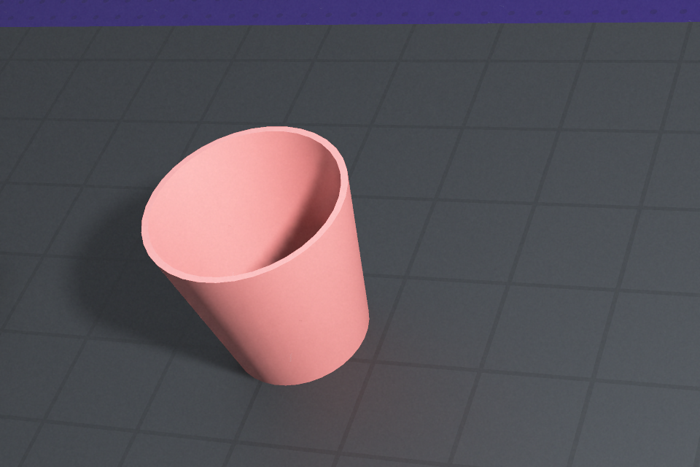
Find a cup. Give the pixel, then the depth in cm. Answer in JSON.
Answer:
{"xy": [254, 227], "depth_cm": 73.3}

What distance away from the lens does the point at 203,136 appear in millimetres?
849

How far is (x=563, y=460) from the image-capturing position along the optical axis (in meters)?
0.646

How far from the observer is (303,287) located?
661 millimetres

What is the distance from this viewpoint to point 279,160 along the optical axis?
71.3cm

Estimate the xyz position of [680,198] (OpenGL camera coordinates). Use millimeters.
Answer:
(147, 15, -726)

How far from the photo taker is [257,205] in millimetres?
728

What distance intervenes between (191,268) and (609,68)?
0.773ft

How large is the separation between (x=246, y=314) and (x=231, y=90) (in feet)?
0.760

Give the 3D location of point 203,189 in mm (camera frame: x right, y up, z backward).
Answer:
(-64, 19, -714)

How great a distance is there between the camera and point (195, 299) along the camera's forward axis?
0.669 m

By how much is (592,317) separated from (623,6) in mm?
1273

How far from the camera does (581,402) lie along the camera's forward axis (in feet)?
2.176

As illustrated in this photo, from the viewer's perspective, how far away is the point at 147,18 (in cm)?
216.0

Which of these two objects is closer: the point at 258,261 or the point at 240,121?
the point at 258,261

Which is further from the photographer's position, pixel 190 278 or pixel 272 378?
pixel 272 378

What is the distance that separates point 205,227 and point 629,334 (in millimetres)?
189
